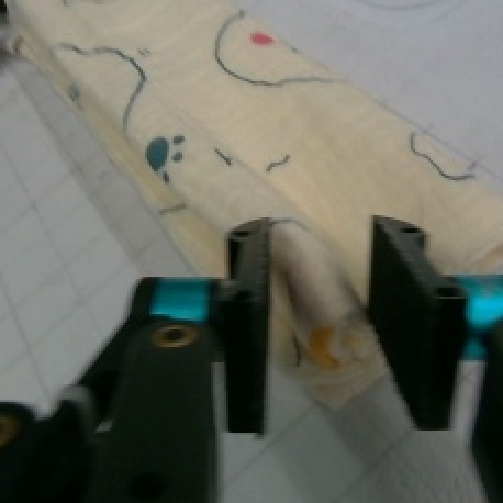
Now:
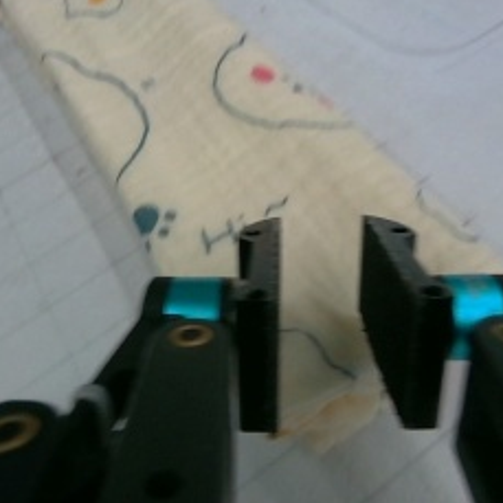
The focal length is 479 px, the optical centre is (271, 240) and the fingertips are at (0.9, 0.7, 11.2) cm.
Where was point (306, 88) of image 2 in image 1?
[303, 51]
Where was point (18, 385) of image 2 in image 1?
[61, 374]
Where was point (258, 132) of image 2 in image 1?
[258, 93]
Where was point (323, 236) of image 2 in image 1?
[321, 190]
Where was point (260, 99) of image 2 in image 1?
[260, 61]
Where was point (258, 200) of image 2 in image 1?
[260, 160]
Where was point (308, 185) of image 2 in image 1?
[307, 140]
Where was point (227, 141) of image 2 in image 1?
[229, 103]
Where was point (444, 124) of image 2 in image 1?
[444, 70]
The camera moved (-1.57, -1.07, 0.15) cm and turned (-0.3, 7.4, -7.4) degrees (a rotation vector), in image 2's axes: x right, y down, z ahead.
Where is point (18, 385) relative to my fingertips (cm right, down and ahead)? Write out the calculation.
In image 1: (61, 374)
Lens distortion: small
With the camera's turn undone = (61, 374) rotated by (0.3, -7.4, 7.4) degrees = (-34, 346)
Shift in x = -34 − 18 = -52 px
Pixels from centre = -34 − 271 = -305 px
Depth = (focal length × move right − pixels from centre × move ahead) ÷ shift = (479 × (-1.57) − (-305) × 0.15) ÷ (-52) = (-752.03 − (-45.75)) ÷ (-52) = -706.28 ÷ (-52) = 13.6 cm
Right of the camera = (x − centre x) × depth ÷ focal length = (18 − 271) × 13.6 ÷ 479 = -7.2 cm
Down from the camera = (y − centre y) × depth ÷ focal length = (385 − 240) × 13.6 ÷ 479 = 4.1 cm
From the fingertips = (right, down, depth) − fingertips = (-7.2, 4.1, 13.6) − (0.9, 0.7, 11.2) = (-8.1, 3.4, 2.4) cm
Is that point where the fingertips would close? no
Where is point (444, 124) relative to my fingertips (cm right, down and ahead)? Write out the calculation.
In image 1: (444, 70)
Lens distortion: small
With the camera's turn undone = (444, 70) rotated by (0.3, -7.4, 7.4) degrees = (397, 93)
Shift in x = 397 − 444 = -47 px
Pixels from centre = 397 − 271 = 126 px
Depth = (focal length × move right − pixels from centre × move ahead) ÷ shift = (479 × (-1.57) − 126 × 0.15) ÷ (-47) = (-752.03 − 18.9) ÷ (-47) = -770.93 ÷ (-47) = 16.4 cm
Right of the camera = (x − centre x) × depth ÷ focal length = (444 − 271) × 16.4 ÷ 479 = 5.9 cm
Down from the camera = (y − centre y) × depth ÷ focal length = (124 − 240) × 16.4 ÷ 479 = -4.0 cm
From the fingertips = (right, down, depth) − fingertips = (5.9, -4.0, 16.4) − (0.9, 0.7, 11.2) = (5.0, -4.7, 5.2) cm
Is that point where the fingertips would close? no
